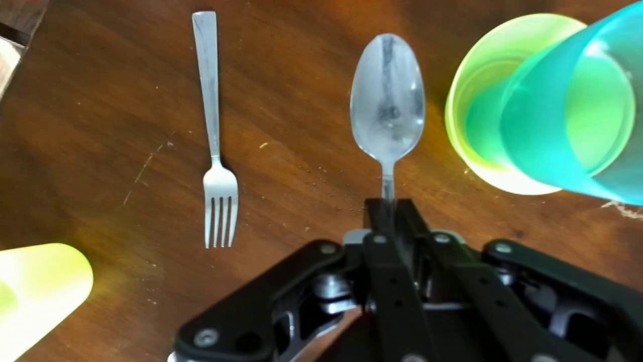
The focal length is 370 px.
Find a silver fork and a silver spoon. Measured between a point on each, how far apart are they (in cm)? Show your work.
Silver fork: at (213, 125), depth: about 29.5 cm
Silver spoon: at (387, 100), depth: about 16.7 cm
Gap across the image: about 11.7 cm
Depth gap = 29.5 - 16.7 = 12.8 cm
Straight-line distance = sqrt(gap across the image^2 + depth gap^2) = sqrt(11.7^2 + 12.8^2) = 17.3 cm
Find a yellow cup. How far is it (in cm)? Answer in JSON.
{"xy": [45, 287], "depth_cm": 25.5}
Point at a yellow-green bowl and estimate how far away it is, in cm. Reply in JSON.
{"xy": [518, 183], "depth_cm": 25.0}
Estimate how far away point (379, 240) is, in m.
0.126
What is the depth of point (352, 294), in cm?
12.4
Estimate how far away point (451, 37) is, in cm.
29.1
